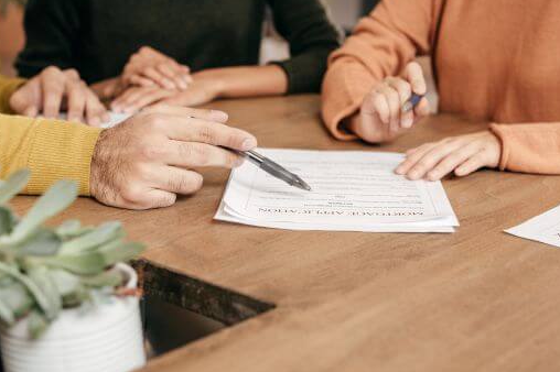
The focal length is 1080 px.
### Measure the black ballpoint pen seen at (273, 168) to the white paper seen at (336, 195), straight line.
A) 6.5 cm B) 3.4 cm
A

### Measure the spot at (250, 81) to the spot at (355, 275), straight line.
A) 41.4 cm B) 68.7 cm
B

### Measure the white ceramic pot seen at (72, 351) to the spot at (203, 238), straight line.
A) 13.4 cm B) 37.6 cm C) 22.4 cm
C

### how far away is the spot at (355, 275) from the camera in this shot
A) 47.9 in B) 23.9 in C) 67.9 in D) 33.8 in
D

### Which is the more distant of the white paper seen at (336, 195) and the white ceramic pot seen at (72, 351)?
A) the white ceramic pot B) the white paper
B

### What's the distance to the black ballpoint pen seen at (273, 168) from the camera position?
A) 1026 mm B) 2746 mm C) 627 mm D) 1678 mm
A

